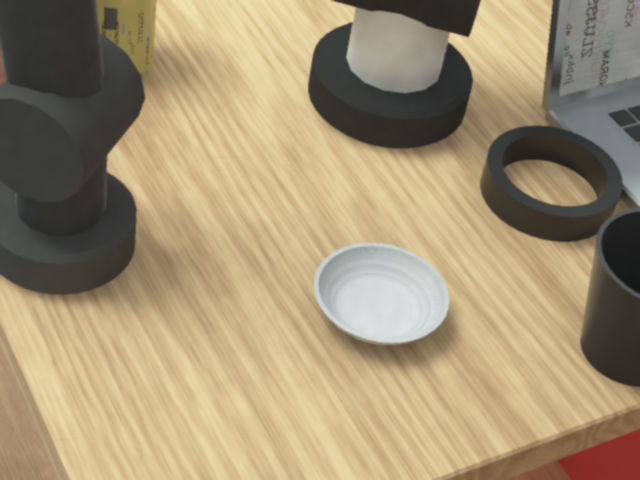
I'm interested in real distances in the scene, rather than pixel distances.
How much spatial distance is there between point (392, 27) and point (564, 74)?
15.6 centimetres

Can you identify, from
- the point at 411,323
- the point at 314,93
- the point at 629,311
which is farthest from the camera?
the point at 314,93

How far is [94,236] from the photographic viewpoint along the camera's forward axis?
79.4 cm

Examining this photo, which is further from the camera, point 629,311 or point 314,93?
point 314,93

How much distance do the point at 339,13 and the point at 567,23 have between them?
0.200 m

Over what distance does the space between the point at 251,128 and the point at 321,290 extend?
0.178 m

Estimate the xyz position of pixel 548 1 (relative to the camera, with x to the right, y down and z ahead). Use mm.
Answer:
(197, -206, 1120)

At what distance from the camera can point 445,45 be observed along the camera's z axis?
0.933 m

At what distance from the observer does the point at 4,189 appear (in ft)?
2.667

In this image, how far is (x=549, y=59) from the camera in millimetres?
972

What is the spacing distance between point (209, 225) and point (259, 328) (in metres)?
0.095

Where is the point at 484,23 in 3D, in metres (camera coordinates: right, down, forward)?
(0.137, -0.180, 1.082)

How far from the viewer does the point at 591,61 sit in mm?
987

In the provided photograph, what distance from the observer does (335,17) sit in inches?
41.71

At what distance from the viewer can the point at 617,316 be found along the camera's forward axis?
77.1cm

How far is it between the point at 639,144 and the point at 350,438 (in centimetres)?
36.2

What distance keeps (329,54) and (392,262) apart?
0.641 ft

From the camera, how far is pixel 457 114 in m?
0.952

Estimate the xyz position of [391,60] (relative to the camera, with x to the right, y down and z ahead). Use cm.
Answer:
(5.1, -12.7, 92.1)

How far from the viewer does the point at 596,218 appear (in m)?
0.894

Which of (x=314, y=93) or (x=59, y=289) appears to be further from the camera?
(x=314, y=93)

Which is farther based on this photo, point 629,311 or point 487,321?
point 487,321

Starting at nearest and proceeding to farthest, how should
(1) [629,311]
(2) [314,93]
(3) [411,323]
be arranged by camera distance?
(1) [629,311] → (3) [411,323] → (2) [314,93]
